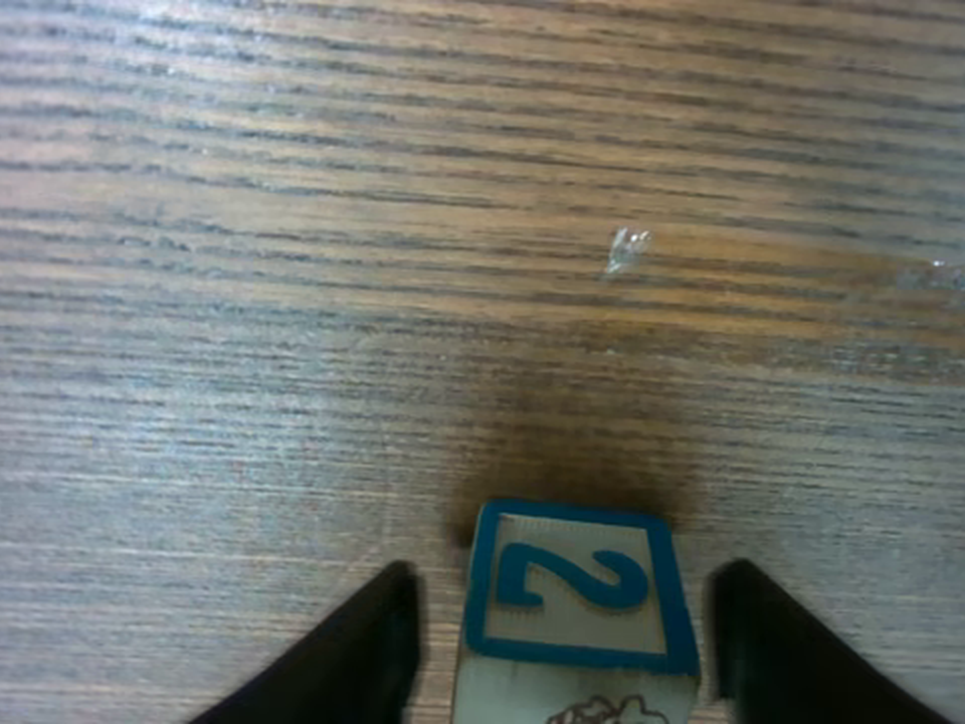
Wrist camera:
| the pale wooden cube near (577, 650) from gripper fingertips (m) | 0.016 |
